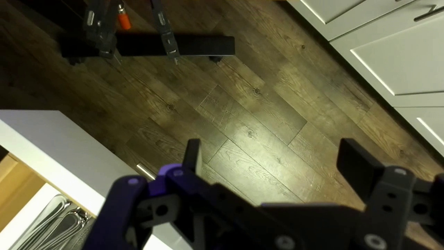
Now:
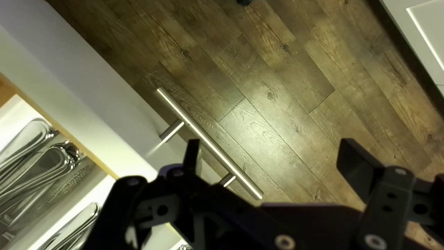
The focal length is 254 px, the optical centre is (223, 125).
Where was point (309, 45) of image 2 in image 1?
[277, 87]
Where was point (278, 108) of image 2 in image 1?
[259, 144]
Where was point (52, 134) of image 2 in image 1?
[68, 204]
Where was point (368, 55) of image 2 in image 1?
[330, 88]
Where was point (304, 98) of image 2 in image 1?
[281, 132]
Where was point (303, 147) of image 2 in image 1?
[288, 176]
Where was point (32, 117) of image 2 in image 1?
[54, 194]
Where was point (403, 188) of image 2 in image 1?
on the gripper
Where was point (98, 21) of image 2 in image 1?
[93, 90]
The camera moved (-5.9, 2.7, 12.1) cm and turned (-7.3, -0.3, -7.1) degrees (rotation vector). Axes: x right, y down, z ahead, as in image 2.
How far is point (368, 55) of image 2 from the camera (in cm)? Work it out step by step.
In image 1: (330, 88)
Lens distortion: small
Without the rotation = (330, 88) rotated by (7.3, 0.3, 7.1) degrees = (340, 68)
Disparity in x = 340 - 368 = -28 px
Pixels from centre = 340 - 223 = 117 px
Depth = (focal length * move right - pixels from centre * move ahead) / disparity = (254 * (-5.9) - 117 * 12.1) / (-28) = (-1498.6 - 1415.7) / (-28) = -2914.3 / (-28) = 104.1 cm
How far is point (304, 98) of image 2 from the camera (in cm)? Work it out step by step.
In image 1: (281, 132)
Lens distortion: small
Without the rotation = (281, 132) rotated by (7.3, 0.3, 7.1) degrees = (283, 107)
Disparity in x = 283 - 304 = -21 px
Pixels from centre = 283 - 223 = 60 px
Depth = (focal length * move right - pixels from centre * move ahead) / disparity = (254 * (-5.9) - 60 * 12.1) / (-21) = (-1498.6 - 726) / (-21) = -2224.6 / (-21) = 105.9 cm
